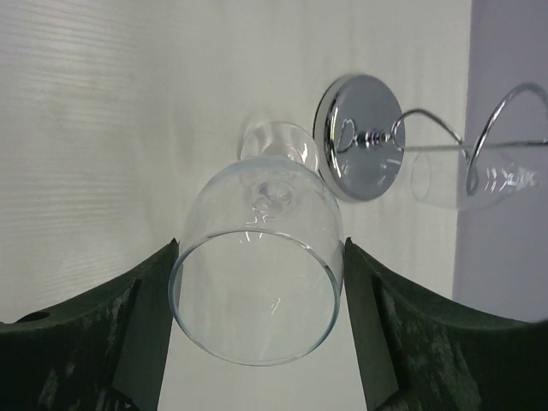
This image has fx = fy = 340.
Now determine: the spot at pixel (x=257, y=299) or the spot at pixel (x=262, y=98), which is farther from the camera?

spot at pixel (x=262, y=98)

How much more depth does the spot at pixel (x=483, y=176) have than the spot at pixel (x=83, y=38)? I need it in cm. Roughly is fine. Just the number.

14

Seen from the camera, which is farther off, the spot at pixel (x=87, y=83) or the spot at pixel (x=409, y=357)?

spot at pixel (x=87, y=83)

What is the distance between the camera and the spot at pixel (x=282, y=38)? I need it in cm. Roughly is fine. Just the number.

32

